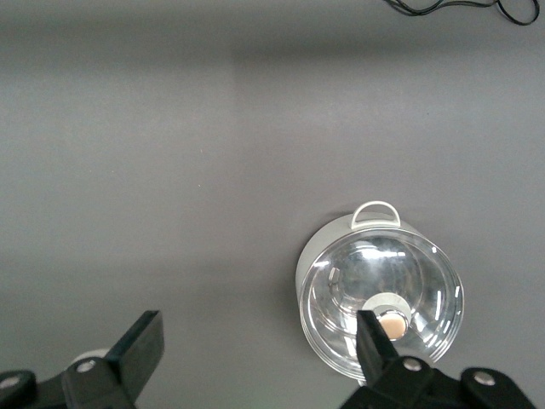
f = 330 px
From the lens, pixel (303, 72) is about 56.4 centimetres away.
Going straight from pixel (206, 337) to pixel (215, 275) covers 12.9 centimetres.
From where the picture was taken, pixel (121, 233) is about 61.8 centimetres away.
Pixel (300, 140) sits 58.0 centimetres from the camera.
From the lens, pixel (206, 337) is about 64.0 centimetres away.
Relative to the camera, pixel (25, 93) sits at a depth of 59.1 centimetres.
